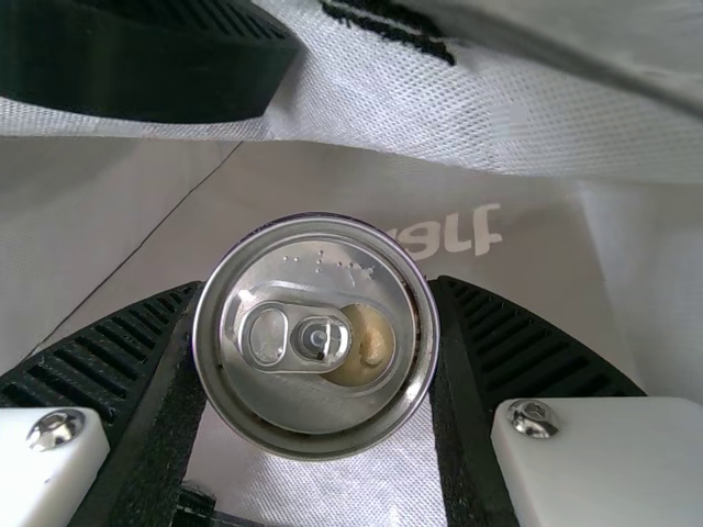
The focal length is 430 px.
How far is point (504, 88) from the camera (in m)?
0.085
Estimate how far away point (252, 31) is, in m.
0.096
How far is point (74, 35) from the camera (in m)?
0.074
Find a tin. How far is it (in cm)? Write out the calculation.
Location: (315, 326)
Endpoints: (229, 424), (404, 249)
Span in the image = sqrt((404 - 229)^2 + (424 - 249)^2) = 247 px
Actual span ≈ 5.5 cm
Distance from the camera = focal length * actual span / span in the image = 430 * 5.5 / 247 = 9.6 cm
